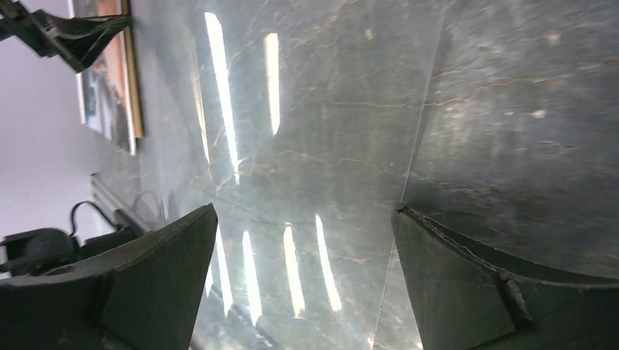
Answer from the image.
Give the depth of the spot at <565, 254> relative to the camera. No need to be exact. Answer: 11 centimetres or so.
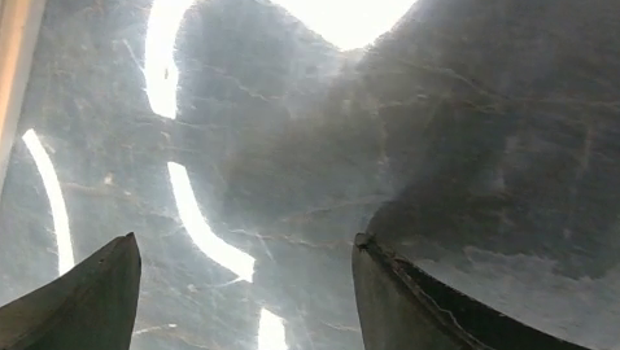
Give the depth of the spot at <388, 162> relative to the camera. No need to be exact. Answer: 15 centimetres or so.
